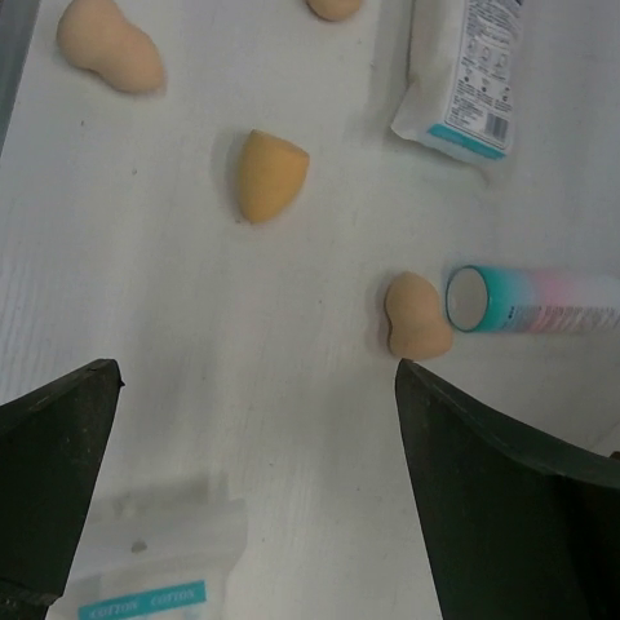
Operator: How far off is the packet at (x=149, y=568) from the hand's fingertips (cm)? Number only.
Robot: 16.4
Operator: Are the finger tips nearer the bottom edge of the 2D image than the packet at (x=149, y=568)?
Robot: no
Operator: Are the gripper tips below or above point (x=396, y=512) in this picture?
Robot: above
